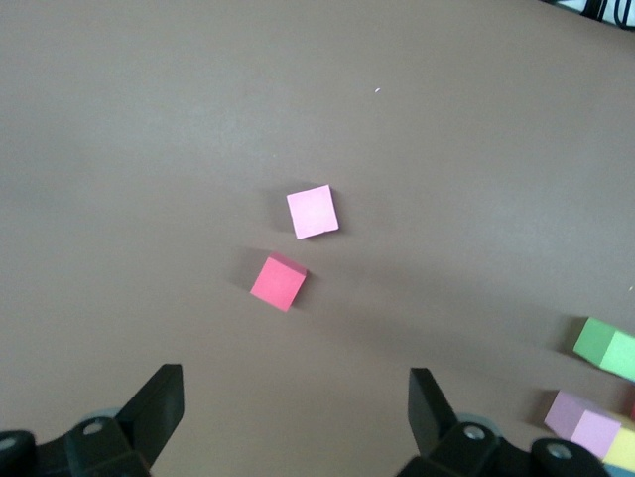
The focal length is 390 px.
So how far away from us is the spot at pixel (549, 34) in this picture (centimetres)?
Answer:
55.9 cm
Say the depth of the spot at pixel (569, 292). Give it in centimetres.
Answer:
60.5 cm
Guess how far the spot at pixel (175, 244) is from the lens. Give it in centimetres.
Answer:
59.8 cm
From where this photo was taken, how far away is the spot at pixel (602, 384) (centimetres)?
Answer:
62.4 cm
